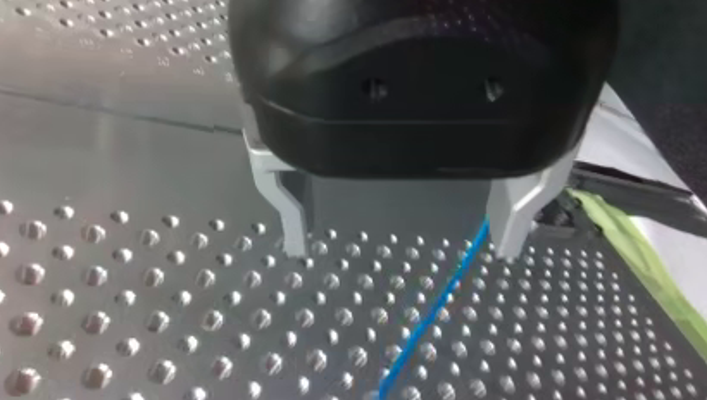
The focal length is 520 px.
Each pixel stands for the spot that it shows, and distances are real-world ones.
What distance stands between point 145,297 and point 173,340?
0.020 m

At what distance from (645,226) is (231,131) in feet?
1.238

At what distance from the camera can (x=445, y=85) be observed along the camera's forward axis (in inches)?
3.01

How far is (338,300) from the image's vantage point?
0.239m

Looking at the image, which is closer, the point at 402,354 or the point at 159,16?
the point at 402,354

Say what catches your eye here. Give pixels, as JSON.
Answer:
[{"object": "blue cable", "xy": [442, 304]}]

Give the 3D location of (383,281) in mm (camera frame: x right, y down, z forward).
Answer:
(15, 41, 263)

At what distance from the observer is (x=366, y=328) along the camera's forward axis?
23.5 cm

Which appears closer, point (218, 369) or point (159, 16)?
point (218, 369)

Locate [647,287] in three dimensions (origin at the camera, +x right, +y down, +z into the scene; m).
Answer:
(0.227, 0.067, 0.399)

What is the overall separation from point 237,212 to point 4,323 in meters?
0.105

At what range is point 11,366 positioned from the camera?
0.518 feet

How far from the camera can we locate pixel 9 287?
0.175 m

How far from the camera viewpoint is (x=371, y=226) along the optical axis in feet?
0.955

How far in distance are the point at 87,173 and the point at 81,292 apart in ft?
0.200

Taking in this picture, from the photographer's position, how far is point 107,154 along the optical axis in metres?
0.237

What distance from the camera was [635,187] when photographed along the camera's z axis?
22.08 inches

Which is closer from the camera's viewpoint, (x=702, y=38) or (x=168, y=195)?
(x=168, y=195)
